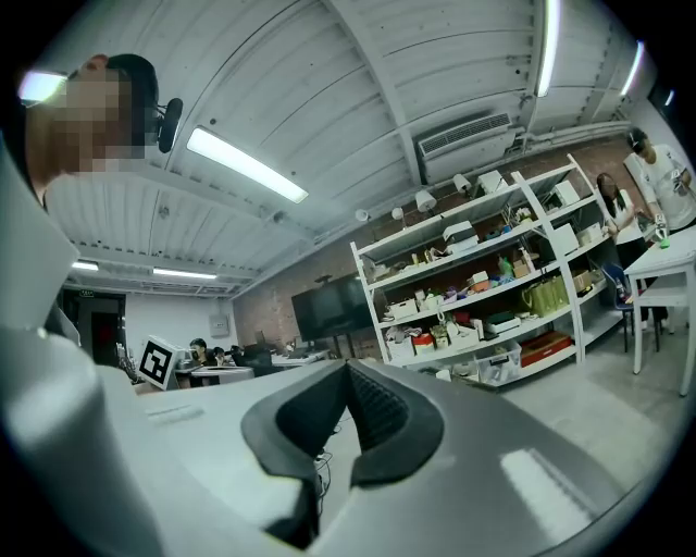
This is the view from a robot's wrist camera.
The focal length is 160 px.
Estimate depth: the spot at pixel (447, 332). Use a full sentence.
The depth of the spot at pixel (447, 332) is 1.428 metres.
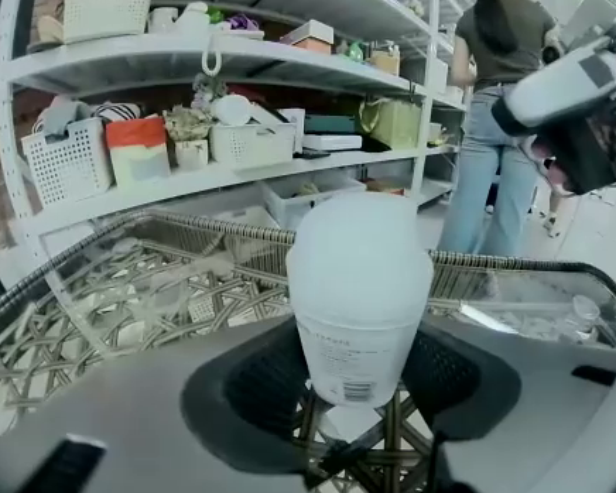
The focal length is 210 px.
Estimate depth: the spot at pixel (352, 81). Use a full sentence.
The depth of the spot at pixel (352, 81) is 0.902 metres.
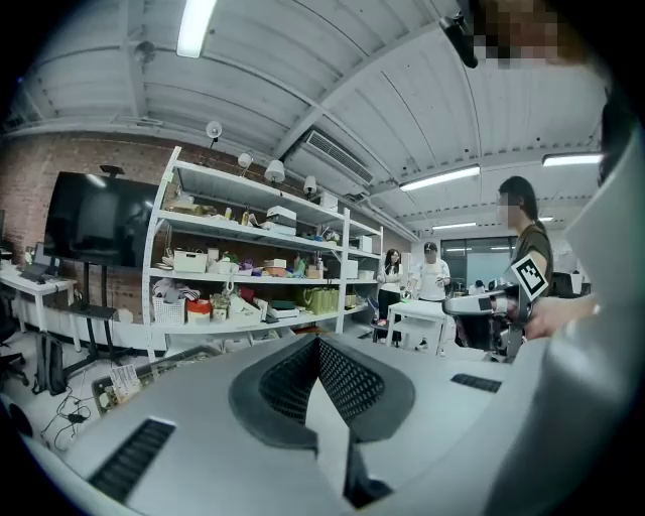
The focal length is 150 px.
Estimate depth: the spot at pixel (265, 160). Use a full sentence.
The depth of the spot at pixel (265, 160) is 1.771 metres.
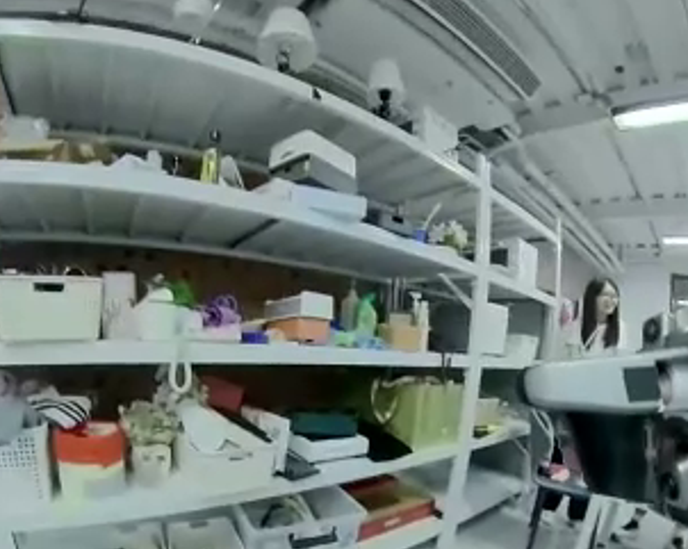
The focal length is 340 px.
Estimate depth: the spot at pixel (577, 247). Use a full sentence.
The depth of the spot at pixel (577, 247) is 4.327 metres.
